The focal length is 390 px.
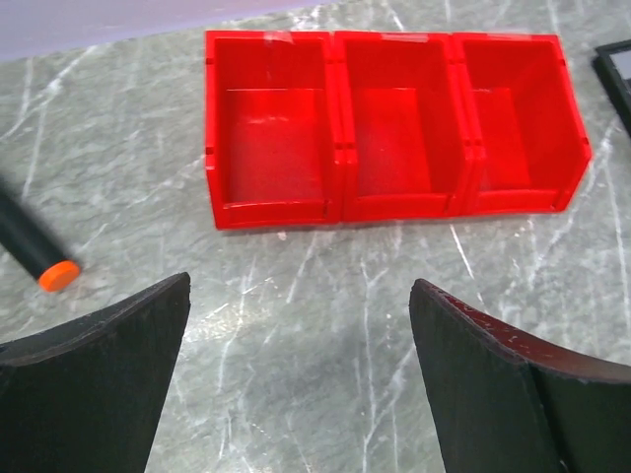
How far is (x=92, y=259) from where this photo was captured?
0.37 meters

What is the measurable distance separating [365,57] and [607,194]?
12.89 inches

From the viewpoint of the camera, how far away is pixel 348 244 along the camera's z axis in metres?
0.40

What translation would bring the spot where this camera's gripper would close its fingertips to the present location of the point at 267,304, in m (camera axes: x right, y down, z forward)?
(-0.040, 0.047, 0.231)

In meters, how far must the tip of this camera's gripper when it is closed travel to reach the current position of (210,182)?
0.21

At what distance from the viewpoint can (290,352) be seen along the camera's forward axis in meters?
0.37

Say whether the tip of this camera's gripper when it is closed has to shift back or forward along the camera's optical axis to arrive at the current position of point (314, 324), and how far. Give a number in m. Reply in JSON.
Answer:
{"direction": "forward", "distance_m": 0.231}

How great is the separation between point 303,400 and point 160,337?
0.897 feet

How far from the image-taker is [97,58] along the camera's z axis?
1.403ft

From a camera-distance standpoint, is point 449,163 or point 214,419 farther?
point 449,163

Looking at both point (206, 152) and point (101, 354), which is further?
point (206, 152)

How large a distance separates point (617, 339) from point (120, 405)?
490mm

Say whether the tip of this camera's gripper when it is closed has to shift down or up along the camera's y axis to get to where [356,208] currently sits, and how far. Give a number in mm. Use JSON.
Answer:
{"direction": "up", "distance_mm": 47}

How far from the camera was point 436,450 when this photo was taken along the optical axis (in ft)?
1.19

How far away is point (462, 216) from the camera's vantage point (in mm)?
424

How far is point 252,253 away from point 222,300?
55 millimetres

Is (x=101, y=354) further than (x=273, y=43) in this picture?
No

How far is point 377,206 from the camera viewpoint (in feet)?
1.23

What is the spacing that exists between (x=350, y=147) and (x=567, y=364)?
29.2cm

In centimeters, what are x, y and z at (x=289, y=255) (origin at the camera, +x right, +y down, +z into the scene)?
(-2.5, 1.7, 39.4)

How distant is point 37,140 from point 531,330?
553 mm

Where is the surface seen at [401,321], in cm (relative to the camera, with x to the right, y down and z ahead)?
(8.8, 8.4, 38.9)

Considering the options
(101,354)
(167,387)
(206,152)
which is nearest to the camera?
(101,354)

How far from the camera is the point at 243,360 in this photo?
0.37 meters

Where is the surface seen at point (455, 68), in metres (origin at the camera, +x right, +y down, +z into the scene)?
(0.139, -0.167, 0.376)

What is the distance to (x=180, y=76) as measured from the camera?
0.43 m

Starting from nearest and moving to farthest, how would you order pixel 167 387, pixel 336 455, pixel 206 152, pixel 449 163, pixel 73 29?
pixel 167 387
pixel 206 152
pixel 336 455
pixel 449 163
pixel 73 29
